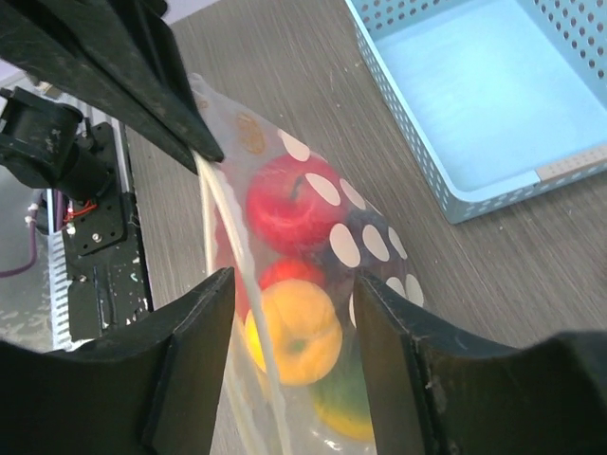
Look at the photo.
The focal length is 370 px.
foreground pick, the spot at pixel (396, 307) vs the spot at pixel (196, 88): spot at pixel (396, 307)
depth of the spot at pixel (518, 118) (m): 0.393
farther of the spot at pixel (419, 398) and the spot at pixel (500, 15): spot at pixel (500, 15)
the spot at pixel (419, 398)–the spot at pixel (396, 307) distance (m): 0.031
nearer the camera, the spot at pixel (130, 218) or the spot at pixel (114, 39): spot at pixel (114, 39)
